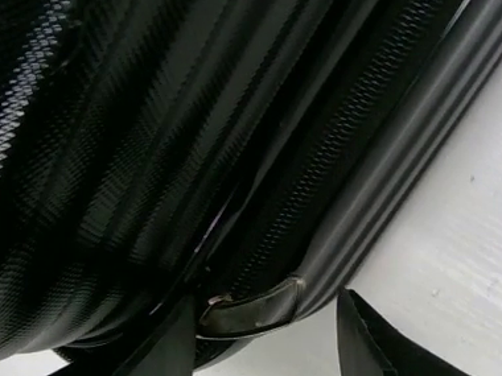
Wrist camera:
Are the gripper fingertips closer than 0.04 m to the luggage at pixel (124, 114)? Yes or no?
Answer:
No
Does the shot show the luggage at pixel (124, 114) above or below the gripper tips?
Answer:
Above
